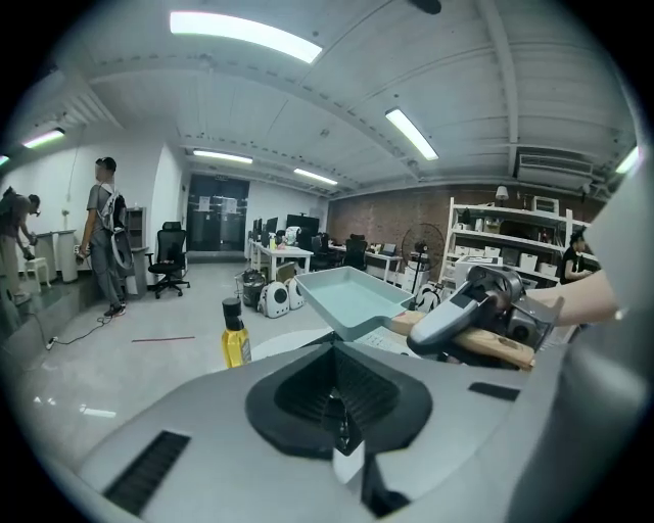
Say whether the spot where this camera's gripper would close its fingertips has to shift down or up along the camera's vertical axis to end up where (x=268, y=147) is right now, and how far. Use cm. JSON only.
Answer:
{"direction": "up", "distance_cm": 254.1}

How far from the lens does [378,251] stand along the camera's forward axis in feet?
12.043

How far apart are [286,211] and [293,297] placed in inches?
152.05

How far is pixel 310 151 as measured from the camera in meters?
2.861

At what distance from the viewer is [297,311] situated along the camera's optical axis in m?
1.966

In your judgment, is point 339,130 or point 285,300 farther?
point 339,130

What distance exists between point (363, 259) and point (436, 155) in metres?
2.429

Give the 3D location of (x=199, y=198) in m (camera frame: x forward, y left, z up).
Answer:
(3.518, 3.776, 1.942)

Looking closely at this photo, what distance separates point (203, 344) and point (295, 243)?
270.4 centimetres

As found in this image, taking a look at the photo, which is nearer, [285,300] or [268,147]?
[285,300]

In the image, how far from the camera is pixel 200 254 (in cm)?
379.4

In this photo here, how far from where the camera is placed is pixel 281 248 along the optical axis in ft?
7.203

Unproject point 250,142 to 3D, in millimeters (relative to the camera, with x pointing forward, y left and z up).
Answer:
(2429, 1583, 2473)

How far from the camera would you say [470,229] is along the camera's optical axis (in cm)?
200.0

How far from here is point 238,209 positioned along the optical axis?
4.234 meters

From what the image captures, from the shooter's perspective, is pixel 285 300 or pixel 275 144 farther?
pixel 275 144

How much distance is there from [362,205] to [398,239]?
157.6 centimetres

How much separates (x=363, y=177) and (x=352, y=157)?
3.386ft

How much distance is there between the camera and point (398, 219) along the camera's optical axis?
11.701 ft

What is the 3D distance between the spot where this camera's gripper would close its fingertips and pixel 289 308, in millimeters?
1996

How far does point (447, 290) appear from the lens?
211.0cm

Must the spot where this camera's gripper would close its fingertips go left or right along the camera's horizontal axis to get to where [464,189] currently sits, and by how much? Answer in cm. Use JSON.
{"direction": "right", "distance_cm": 268.0}

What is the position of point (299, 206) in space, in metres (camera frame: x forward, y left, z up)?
(5.140, 1.035, 2.036)

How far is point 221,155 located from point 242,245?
2.831 metres

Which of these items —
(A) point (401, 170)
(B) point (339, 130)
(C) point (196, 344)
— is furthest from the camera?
(A) point (401, 170)

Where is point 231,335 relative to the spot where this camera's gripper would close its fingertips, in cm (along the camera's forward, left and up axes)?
(12.7, 18.4, -7.3)

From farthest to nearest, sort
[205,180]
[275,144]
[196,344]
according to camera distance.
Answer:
[205,180]
[275,144]
[196,344]
